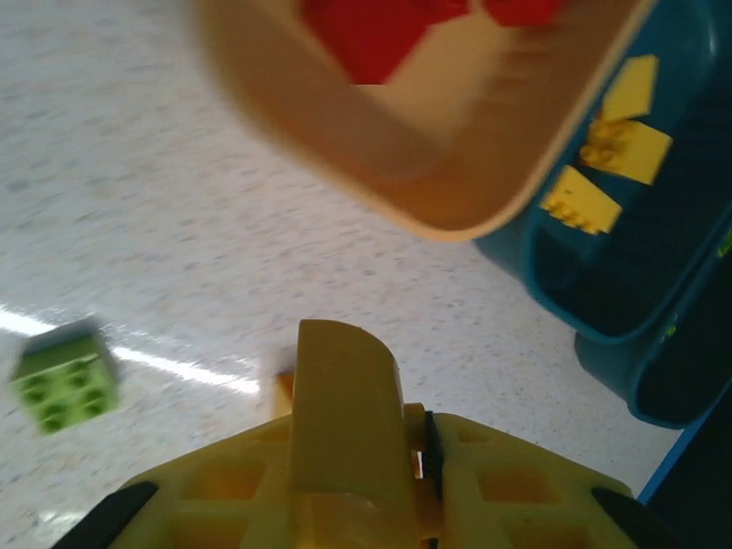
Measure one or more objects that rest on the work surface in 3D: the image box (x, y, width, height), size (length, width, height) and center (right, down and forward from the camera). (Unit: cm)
- green toy block: [10, 321, 108, 114]; [3.5, 3.4, 2.2]; [-13.1, 4.5, 19.6] cm

